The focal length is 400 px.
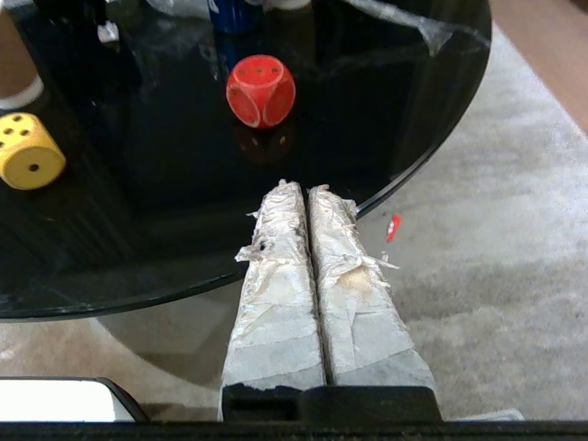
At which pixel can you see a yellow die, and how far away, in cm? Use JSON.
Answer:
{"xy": [21, 149], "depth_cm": 31.4}

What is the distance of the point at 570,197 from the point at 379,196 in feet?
2.367

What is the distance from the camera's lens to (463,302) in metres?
0.728

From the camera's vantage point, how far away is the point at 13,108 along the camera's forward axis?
1.348ft

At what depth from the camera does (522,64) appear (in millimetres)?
1097

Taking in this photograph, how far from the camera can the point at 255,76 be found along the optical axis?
35.7cm

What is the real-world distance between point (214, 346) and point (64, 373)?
0.267 meters

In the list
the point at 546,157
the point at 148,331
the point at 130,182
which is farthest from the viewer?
the point at 546,157

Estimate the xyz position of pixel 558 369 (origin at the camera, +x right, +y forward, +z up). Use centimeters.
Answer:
(43.0, 66.5, -24.2)

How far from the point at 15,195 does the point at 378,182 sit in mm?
329

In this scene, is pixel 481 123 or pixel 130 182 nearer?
pixel 130 182

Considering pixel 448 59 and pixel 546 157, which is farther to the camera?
pixel 546 157

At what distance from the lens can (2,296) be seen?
289 mm

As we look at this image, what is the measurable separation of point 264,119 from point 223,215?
104 millimetres

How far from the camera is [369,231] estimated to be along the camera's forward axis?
814 millimetres

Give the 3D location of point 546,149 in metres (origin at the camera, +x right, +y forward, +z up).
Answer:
(0.571, 0.931, 0.162)

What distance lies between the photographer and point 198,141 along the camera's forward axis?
38.0 cm

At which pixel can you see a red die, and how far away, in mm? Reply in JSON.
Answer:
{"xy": [261, 92], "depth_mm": 352}

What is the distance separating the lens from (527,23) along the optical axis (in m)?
1.203
